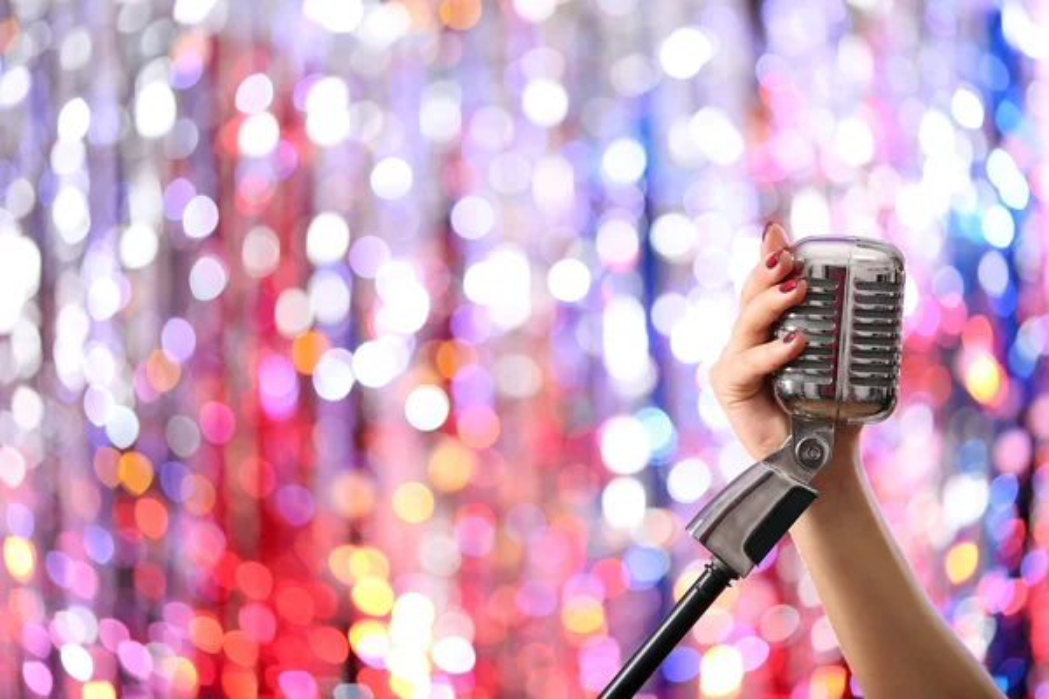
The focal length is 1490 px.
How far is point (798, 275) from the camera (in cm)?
83.8
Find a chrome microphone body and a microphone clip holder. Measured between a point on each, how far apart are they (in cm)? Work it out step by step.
Chrome microphone body: at (817, 392), depth ≈ 83.0 cm
Microphone clip holder: at (764, 498), depth ≈ 80.6 cm
Difference in the image plane ≈ 6.6 cm
Depth difference = 83.0 − 80.6 = 2.4 cm
Distance = √(difference in the image plane² + depth difference²) = √(6.6² + 2.4²) = 7.0 cm
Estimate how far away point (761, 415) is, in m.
0.964
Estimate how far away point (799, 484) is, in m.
0.814
